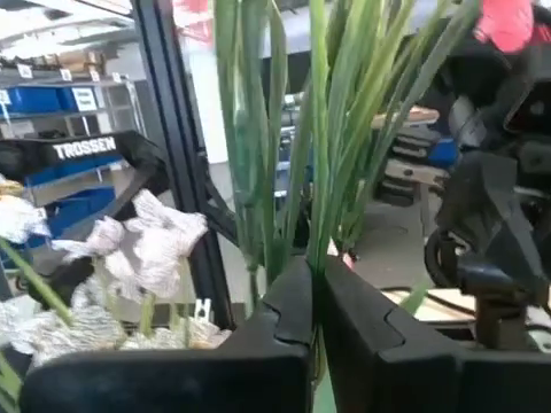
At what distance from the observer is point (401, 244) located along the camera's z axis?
8.684 feet

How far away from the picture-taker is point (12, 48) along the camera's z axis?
327.7cm

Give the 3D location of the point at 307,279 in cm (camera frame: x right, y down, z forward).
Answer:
(0.7, 1.7, 8.7)

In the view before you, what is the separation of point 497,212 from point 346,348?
0.17 meters

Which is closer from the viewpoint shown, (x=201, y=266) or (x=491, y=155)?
(x=491, y=155)

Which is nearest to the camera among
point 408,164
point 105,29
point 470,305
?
point 408,164

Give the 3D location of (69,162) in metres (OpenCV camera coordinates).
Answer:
(-0.311, -0.067, 0.567)

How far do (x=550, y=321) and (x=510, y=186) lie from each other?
353mm

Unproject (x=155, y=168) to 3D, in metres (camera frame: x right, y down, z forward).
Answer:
(-0.209, -0.067, 0.654)

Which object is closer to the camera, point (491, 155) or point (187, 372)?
point (187, 372)

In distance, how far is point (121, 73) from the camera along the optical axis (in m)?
3.66

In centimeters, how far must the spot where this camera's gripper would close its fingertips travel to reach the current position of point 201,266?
38.9

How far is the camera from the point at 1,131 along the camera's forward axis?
282.7 cm

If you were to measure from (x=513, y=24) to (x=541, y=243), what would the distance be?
15.3cm

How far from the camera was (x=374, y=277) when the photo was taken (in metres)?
2.27

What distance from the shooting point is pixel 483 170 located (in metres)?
0.22

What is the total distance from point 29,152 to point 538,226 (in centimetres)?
57.3

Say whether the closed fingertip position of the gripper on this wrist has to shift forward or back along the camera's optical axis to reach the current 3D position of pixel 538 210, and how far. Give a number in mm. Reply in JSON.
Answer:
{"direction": "forward", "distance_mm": 120}

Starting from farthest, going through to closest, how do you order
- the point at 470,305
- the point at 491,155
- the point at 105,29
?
the point at 105,29 → the point at 470,305 → the point at 491,155

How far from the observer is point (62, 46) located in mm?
3407

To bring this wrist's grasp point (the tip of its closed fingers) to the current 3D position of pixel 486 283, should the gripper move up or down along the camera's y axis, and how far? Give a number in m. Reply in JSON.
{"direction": "down", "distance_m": 0.069}

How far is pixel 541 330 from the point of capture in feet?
1.45

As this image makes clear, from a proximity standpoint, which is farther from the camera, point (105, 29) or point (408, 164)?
point (105, 29)

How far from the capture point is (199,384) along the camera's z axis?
0.117ft

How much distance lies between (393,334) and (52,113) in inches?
144.33

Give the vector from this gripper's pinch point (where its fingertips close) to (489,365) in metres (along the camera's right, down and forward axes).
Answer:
(0.008, -0.004, -0.074)

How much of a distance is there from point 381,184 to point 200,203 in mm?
253
